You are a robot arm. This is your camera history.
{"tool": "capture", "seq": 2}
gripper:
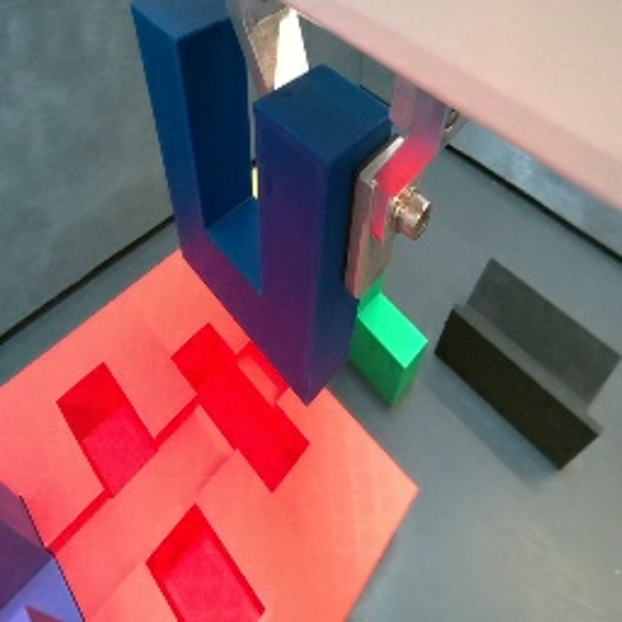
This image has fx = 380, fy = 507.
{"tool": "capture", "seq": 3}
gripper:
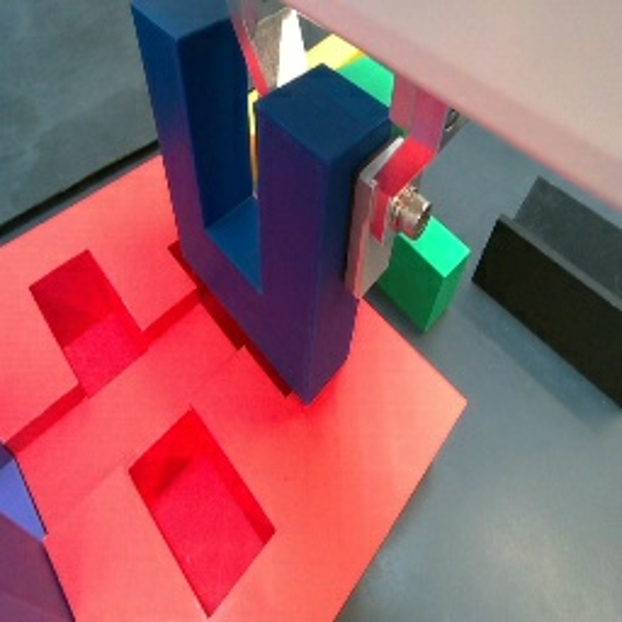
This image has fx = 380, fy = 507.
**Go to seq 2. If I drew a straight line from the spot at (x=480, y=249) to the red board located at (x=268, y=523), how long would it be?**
0.327 m

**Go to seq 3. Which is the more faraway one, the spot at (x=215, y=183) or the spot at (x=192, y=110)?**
the spot at (x=215, y=183)

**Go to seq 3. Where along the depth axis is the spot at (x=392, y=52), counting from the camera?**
0.073 m

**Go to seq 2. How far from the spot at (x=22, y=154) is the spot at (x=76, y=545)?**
0.263 m

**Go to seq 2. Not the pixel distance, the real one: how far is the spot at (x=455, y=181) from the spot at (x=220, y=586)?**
0.425 m

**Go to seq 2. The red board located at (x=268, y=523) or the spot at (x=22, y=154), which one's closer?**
the red board located at (x=268, y=523)

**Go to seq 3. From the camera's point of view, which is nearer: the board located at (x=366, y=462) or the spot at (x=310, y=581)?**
the spot at (x=310, y=581)

